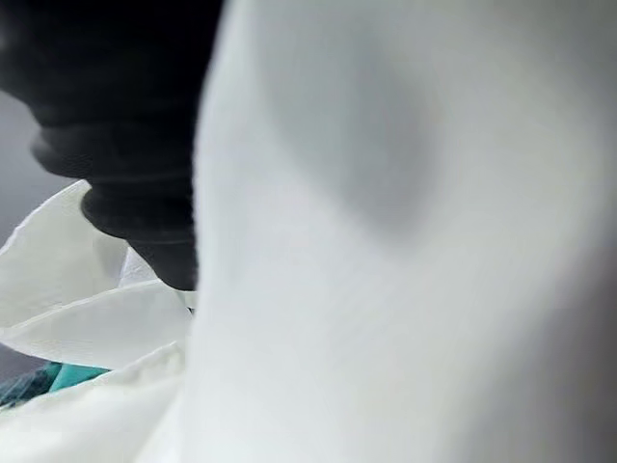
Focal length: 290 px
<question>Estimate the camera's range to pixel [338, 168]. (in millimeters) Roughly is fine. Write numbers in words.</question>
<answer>Seventy-four millimetres</answer>
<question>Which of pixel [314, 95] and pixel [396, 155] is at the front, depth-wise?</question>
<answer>Pixel [314, 95]</answer>
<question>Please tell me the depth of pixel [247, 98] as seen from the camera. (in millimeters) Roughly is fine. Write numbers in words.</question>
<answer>Seventy-two millimetres</answer>
